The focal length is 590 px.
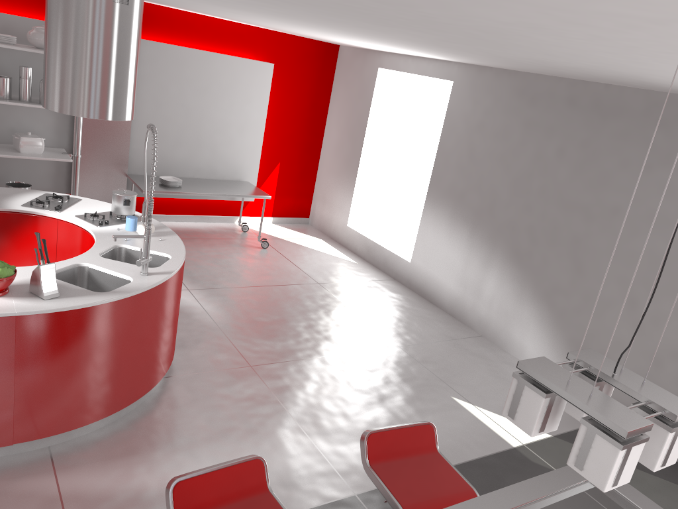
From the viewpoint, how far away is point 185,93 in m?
6.96

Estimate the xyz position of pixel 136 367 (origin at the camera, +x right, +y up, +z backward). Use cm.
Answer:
(-125, -70, -364)

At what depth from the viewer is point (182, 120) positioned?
7.06 metres

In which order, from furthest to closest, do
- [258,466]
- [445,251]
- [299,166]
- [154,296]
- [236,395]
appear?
[299,166]
[445,251]
[236,395]
[154,296]
[258,466]

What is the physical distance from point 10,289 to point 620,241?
4.39 meters

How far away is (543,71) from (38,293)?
163 inches

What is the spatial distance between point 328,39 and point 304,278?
113 inches

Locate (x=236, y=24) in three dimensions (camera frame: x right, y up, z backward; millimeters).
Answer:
(-1278, 2855, -7287)

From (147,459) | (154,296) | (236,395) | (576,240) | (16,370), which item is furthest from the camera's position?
(576,240)

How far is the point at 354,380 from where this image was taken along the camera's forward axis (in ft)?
15.4

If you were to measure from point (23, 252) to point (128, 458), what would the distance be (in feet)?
6.70

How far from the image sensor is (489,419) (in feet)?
14.8

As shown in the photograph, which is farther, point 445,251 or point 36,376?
point 445,251

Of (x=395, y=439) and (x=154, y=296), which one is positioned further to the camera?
(x=154, y=296)

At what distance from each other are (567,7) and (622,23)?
21cm

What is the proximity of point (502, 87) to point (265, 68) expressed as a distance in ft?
10.1

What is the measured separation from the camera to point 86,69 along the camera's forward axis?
4063mm

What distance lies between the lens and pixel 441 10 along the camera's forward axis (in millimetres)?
2280

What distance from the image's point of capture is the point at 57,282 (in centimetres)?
334

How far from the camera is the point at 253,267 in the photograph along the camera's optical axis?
6.69 m

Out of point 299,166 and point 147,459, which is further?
point 299,166

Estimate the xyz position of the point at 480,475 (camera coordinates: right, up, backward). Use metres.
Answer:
(0.92, -1.44, -3.83)

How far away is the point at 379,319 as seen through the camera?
5962 millimetres
